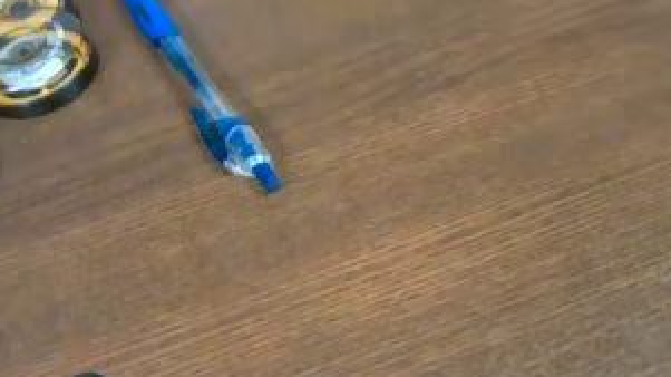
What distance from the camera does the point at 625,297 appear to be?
8.31 inches

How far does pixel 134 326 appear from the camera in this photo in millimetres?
242

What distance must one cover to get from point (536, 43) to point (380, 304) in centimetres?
12.3

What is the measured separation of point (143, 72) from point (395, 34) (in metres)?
0.10

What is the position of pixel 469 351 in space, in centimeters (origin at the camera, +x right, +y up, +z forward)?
(4.0, -4.8, 21.3)

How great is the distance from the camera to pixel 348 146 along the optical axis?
265 millimetres

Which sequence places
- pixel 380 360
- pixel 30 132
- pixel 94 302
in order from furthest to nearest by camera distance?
pixel 30 132, pixel 94 302, pixel 380 360

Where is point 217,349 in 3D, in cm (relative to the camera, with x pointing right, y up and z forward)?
(-3.4, -4.8, 23.2)

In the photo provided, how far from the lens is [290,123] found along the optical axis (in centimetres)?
27.6

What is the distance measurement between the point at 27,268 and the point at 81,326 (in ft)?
0.11

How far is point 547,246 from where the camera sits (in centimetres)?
22.6

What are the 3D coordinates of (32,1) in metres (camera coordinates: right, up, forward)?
(-0.122, 0.078, 0.323)

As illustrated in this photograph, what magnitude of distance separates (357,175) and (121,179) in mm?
84

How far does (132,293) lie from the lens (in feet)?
0.82

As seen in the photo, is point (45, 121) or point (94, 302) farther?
point (45, 121)

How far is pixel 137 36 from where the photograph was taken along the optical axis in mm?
319

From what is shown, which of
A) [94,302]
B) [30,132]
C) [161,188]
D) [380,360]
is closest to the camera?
[380,360]

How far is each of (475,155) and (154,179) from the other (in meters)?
0.11

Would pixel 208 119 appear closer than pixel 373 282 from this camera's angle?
No

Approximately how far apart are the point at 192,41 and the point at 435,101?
0.11 metres

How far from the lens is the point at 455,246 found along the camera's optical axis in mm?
234

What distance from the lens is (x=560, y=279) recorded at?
0.719ft

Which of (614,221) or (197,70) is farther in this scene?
(197,70)
